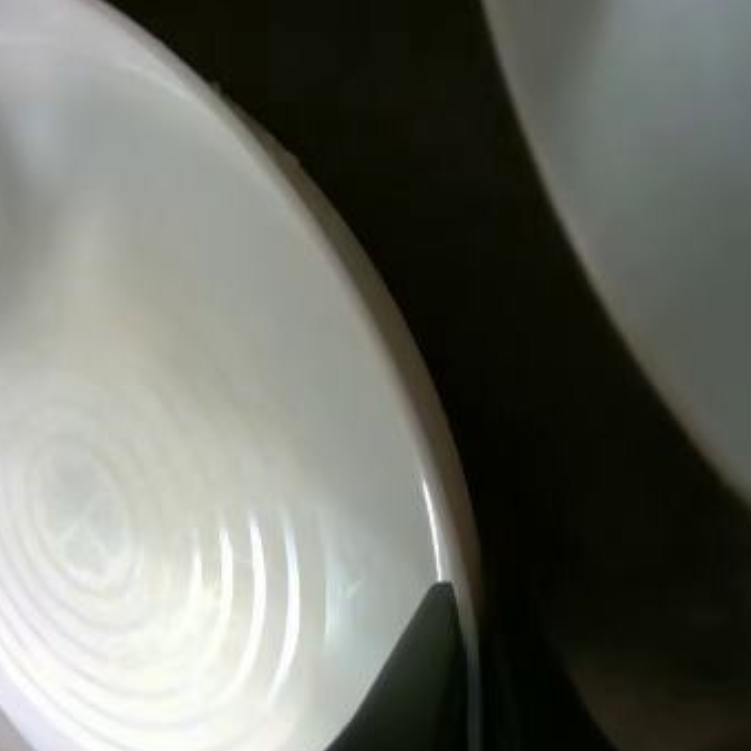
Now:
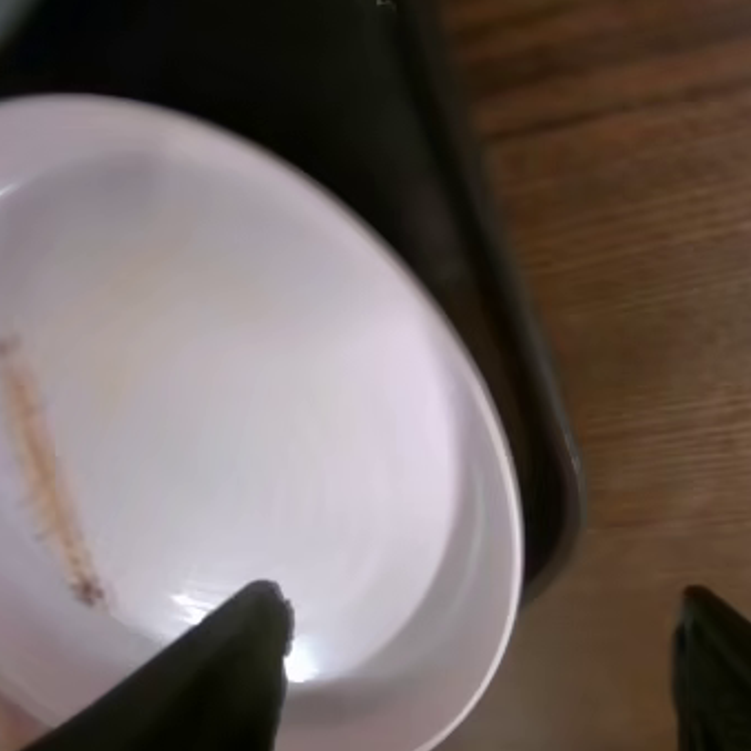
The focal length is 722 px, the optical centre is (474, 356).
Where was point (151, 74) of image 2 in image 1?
out of view
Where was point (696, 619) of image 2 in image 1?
on the gripper
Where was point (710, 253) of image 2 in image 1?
out of view
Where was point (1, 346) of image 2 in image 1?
out of view
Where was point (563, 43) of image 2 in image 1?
out of view
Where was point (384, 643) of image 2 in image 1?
out of view
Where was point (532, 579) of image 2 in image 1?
out of view
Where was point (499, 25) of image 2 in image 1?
out of view
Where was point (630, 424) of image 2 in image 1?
out of view
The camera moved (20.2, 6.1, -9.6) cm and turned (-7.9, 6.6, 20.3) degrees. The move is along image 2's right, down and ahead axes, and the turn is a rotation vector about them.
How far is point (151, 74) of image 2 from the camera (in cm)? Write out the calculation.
In image 1: out of view, so can't triangulate
Estimated depth ~ 16.2 cm
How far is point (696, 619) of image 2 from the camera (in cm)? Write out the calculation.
In image 1: it moves with the camera, so can't triangulate
Estimated depth ~ 8.5 cm
